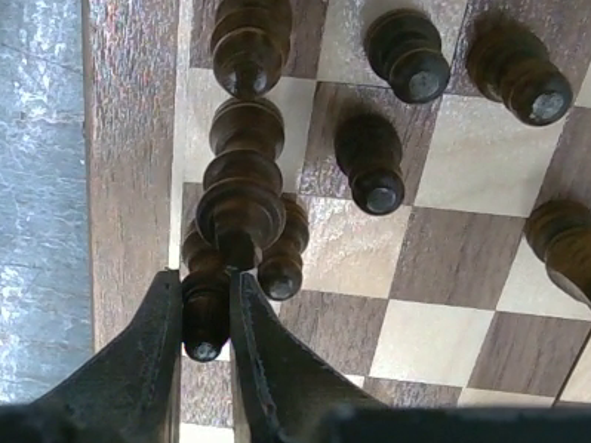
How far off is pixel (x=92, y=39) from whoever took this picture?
~144 millimeters.

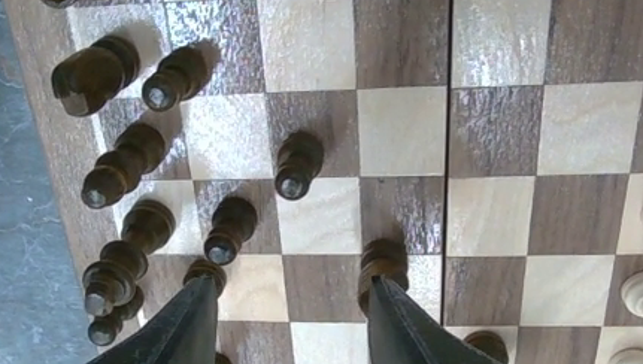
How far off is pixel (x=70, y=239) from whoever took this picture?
~245 millimeters.

